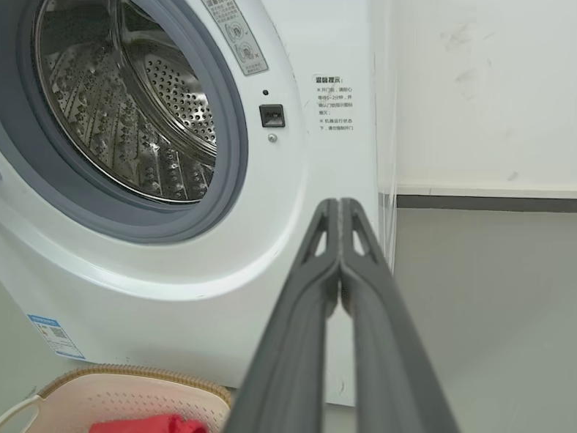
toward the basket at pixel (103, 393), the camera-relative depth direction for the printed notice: farther
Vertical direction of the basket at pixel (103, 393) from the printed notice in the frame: down
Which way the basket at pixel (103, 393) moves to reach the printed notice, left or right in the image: right.
